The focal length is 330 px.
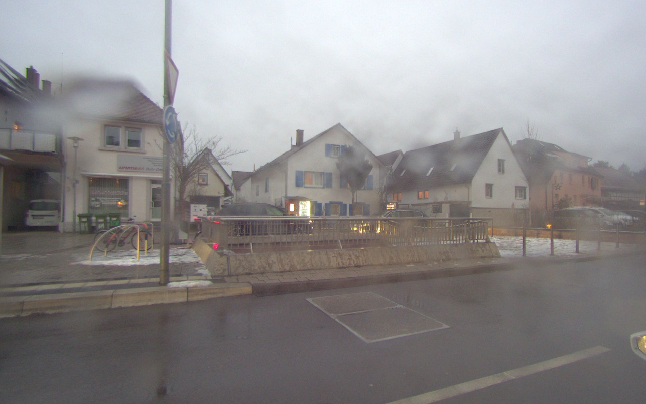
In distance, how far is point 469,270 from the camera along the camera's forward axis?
7804 millimetres

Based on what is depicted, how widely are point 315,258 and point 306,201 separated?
17021 mm

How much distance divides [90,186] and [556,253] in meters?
22.6

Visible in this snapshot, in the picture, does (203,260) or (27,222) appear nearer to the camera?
(203,260)

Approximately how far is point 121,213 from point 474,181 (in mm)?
28889

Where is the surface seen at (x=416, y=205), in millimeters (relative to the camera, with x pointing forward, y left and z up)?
(33278, -9097, -116)

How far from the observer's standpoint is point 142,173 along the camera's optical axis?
64.2ft

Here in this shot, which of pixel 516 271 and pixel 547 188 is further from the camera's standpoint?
pixel 547 188

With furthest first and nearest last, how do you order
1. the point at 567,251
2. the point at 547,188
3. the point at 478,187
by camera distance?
the point at 547,188, the point at 478,187, the point at 567,251

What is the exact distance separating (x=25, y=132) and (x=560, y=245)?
29509 mm

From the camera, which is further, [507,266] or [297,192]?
[297,192]

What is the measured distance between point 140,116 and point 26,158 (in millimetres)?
5907

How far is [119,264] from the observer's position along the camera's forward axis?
7.30 meters

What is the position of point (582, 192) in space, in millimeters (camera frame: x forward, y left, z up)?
(46043, -35791, 1601)

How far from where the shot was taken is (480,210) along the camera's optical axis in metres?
31.6

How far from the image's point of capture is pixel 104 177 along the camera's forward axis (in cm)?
1931

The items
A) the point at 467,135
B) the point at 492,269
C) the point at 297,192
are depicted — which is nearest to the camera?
the point at 492,269

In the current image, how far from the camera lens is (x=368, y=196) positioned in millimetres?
27325

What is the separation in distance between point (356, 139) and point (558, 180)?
3178cm

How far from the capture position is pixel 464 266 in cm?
779

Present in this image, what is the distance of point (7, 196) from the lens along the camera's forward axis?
19.0 meters

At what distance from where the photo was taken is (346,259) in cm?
725

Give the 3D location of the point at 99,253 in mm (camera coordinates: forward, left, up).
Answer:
(8748, 5982, -1252)
